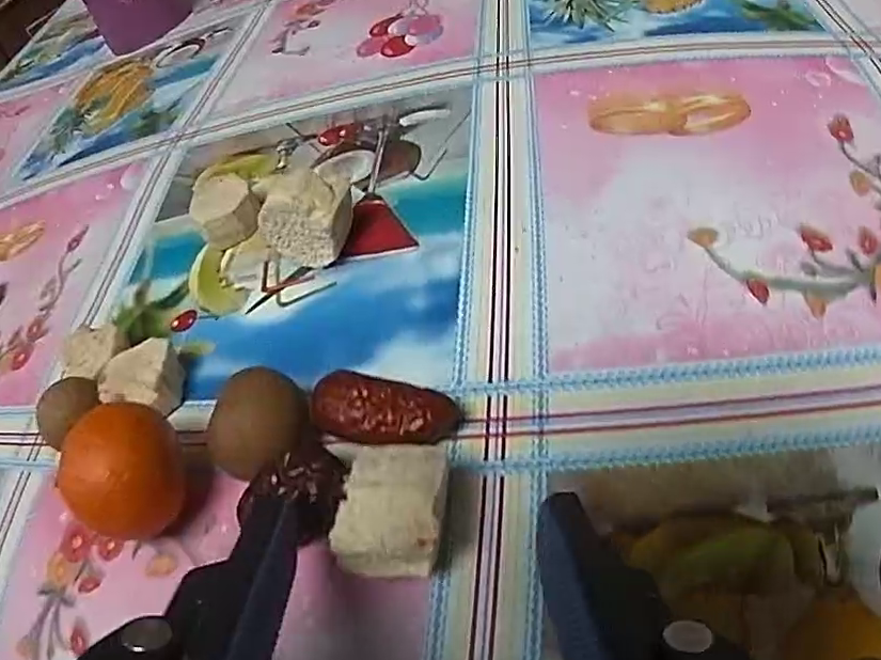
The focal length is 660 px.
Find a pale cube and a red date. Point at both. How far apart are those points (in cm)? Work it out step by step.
Pale cube: at (391, 509), depth: about 11.6 cm
Red date: at (386, 408), depth: about 14.1 cm
Difference across the image: about 1.6 cm
Depth difference = 14.1 - 11.6 = 2.5 cm
Total distance = sqrt(difference across the image^2 + depth difference^2) = sqrt(1.6^2 + 2.5^2) = 3.0 cm
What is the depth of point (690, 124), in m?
0.187
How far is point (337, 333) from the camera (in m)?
0.176
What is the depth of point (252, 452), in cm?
13.9
